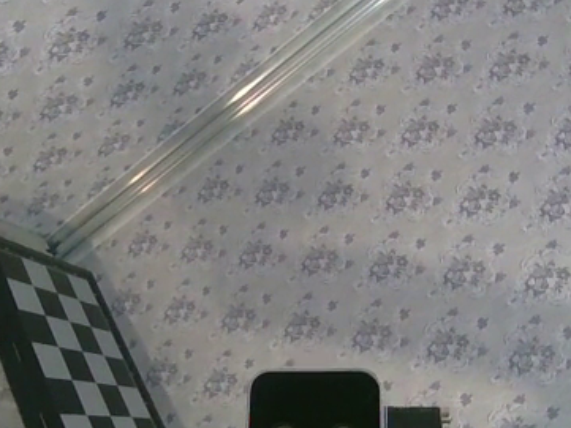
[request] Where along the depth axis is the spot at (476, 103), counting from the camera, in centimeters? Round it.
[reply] Roughly 79 centimeters.
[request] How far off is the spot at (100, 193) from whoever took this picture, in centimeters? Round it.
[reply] Roughly 88 centimeters.
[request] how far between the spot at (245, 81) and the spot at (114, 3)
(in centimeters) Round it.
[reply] Roughly 25 centimeters.
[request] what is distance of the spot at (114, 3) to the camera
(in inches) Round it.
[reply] Roughly 26 inches.
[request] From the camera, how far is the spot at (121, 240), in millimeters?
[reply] Roughly 890 millimeters.
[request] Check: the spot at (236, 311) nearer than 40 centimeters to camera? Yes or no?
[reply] No.
